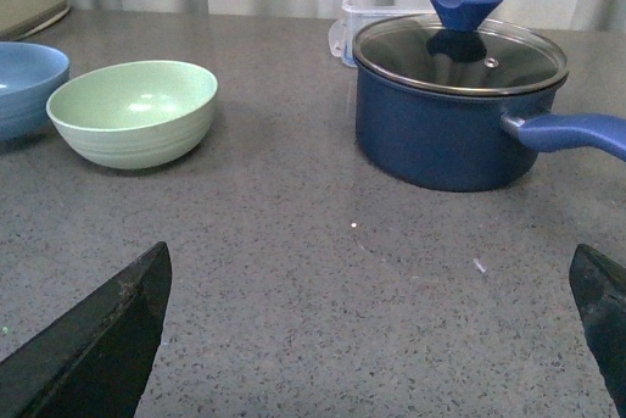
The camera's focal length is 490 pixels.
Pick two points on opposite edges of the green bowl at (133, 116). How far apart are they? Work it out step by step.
True span ≈ 12.6 cm
Edges: (49, 115), (213, 115)
Span in the image = 213 - 49 = 164 px
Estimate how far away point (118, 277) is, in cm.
8.6
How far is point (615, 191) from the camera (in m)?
0.386
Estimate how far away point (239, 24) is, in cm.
75.1
